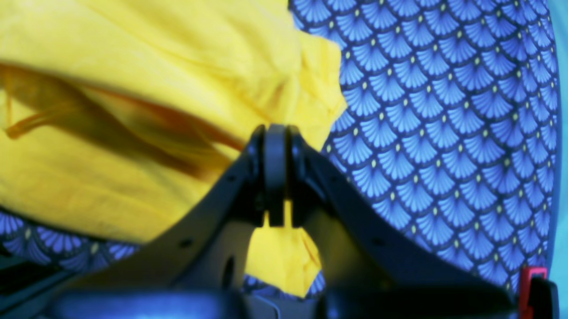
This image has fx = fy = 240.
### Distance of the spot at pixel <144, 127> from the lens?
A. 6 centimeters
B. 10 centimeters
C. 15 centimeters
C

### The spot at pixel <290, 148> is how far from the spot at pixel <144, 127>?
A. 10 centimeters
B. 3 centimeters
C. 5 centimeters
A

### i need the depth for the spot at pixel <290, 148>
A. 5 centimeters
B. 10 centimeters
B

### What distance separates the spot at pixel <102, 123> from the spot at pixel <33, 174>?
A. 8 centimeters
B. 5 centimeters
C. 3 centimeters
B

